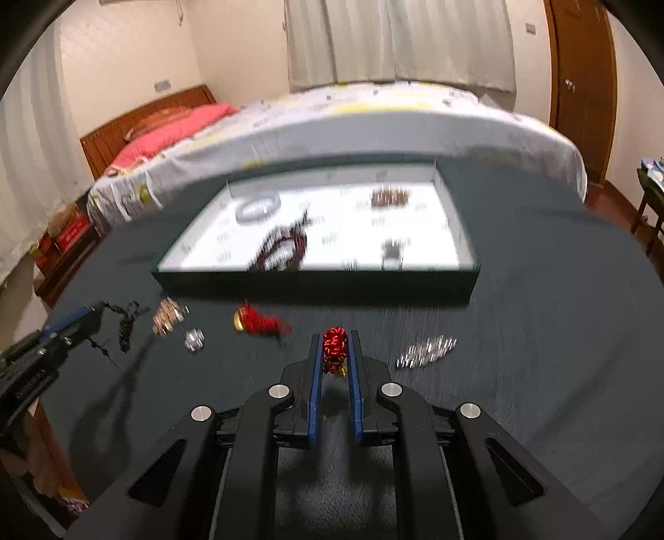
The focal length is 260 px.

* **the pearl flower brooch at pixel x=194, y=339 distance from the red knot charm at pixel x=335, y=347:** 148 millimeters.
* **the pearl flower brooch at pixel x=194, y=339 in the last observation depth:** 197 millimeters.
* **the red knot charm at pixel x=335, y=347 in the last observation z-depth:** 122 millimeters.
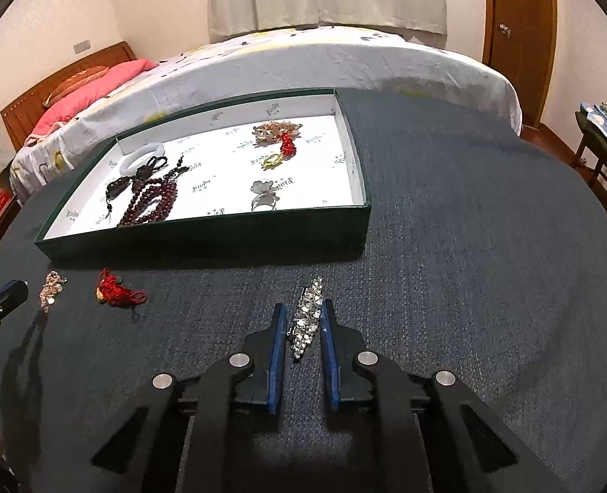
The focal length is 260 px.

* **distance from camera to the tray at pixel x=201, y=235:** 142 millimeters.
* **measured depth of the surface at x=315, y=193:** 187 millimeters.
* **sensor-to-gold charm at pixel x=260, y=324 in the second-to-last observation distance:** 195 millimeters.
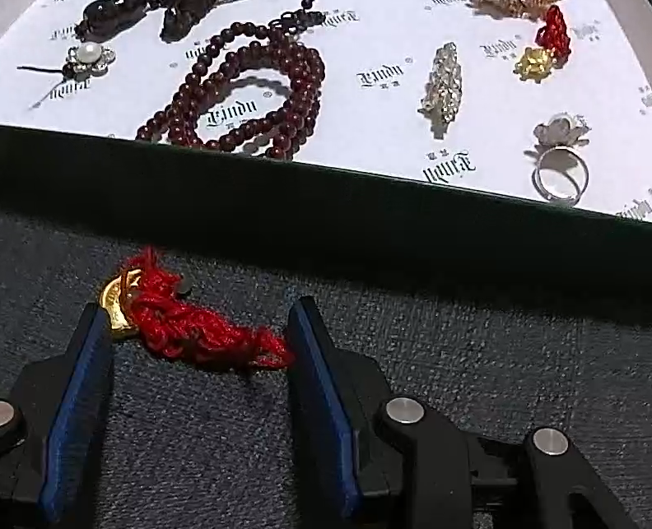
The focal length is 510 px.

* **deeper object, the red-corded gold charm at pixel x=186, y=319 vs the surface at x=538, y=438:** The red-corded gold charm at pixel x=186, y=319.
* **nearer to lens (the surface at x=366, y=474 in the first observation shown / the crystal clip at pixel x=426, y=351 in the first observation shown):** The surface at x=366, y=474 in the first observation shown.
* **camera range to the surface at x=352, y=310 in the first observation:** 202 millimeters.
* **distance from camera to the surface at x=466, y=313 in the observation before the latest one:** 116 millimeters.
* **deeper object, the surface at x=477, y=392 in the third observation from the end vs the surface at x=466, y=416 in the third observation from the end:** The surface at x=477, y=392 in the third observation from the end.
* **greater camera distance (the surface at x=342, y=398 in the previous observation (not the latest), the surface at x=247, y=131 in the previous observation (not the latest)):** The surface at x=247, y=131 in the previous observation (not the latest).
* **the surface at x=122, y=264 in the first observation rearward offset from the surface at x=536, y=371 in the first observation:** 205 millimeters.
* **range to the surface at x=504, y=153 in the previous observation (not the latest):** 215 millimeters.
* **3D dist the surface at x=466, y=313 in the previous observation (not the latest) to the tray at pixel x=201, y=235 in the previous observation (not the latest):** 159 millimeters.
